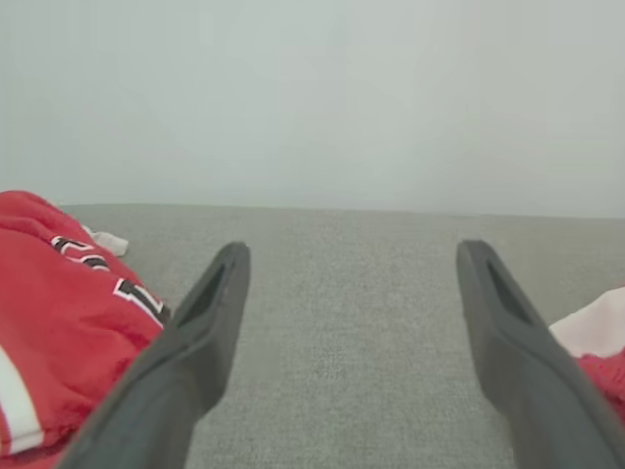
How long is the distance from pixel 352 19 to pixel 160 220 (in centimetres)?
28.7

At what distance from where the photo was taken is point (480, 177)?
59.4 centimetres

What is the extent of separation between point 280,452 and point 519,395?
0.167m

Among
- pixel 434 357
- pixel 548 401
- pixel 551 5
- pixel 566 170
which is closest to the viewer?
pixel 548 401

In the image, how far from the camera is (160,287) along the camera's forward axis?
33.1 centimetres

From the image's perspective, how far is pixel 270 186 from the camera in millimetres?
608

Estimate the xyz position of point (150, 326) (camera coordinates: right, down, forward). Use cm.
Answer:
(-7.6, 4.3, 24.3)

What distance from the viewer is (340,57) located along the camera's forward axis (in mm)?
542

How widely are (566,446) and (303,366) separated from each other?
206 mm

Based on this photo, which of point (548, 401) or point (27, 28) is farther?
point (27, 28)

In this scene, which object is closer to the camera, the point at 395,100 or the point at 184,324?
the point at 184,324

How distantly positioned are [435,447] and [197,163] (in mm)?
460

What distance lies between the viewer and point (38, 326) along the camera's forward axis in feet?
0.793

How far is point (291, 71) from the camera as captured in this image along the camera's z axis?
21.68 inches

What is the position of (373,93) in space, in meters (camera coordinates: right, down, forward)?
(0.067, -0.156, 0.557)

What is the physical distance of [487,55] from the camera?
0.534 metres

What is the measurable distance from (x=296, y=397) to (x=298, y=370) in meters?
0.018

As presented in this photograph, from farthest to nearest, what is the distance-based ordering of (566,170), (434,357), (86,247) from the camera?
(566,170) > (86,247) > (434,357)

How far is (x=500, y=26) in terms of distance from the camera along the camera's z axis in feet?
1.706

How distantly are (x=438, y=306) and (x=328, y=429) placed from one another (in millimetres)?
114

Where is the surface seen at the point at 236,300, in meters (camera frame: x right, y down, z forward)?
(-0.015, 0.013, 0.098)

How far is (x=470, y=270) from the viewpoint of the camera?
0.100m

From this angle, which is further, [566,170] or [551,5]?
[566,170]
